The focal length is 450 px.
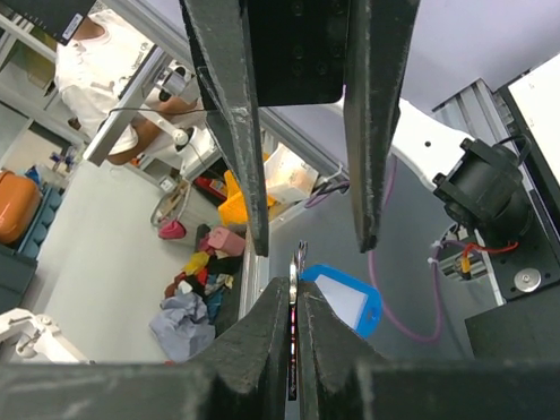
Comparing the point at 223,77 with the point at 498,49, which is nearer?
the point at 223,77

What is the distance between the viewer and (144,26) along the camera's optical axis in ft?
2.093

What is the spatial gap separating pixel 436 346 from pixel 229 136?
0.465m

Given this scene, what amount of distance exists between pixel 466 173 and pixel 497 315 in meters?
0.175

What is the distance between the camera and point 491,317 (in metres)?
0.504

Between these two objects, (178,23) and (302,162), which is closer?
(178,23)

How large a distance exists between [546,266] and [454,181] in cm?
15.1

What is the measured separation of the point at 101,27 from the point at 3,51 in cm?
146.2

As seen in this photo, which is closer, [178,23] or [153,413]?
[153,413]

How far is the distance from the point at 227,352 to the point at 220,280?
8.393 feet

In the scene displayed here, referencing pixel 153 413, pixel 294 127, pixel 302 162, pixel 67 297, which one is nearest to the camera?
pixel 153 413

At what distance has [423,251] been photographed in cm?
63.0

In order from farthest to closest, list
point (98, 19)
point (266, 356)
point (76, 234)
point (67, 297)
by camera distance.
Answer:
1. point (76, 234)
2. point (67, 297)
3. point (98, 19)
4. point (266, 356)

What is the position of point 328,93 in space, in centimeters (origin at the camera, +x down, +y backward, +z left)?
(-5.0, -19.5, -2.1)

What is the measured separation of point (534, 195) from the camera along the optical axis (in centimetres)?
54.9

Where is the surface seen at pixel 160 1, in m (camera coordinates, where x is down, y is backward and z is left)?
(-0.285, -0.631, 0.164)

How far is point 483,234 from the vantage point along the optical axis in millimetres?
536

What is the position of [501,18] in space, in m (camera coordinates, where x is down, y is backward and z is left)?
(-0.280, -0.646, -0.326)

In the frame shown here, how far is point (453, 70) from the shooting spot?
0.711m

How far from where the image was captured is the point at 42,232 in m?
2.330

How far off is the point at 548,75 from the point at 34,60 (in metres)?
2.729

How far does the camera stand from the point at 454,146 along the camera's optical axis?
467 millimetres

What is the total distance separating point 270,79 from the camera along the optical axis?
0.620ft
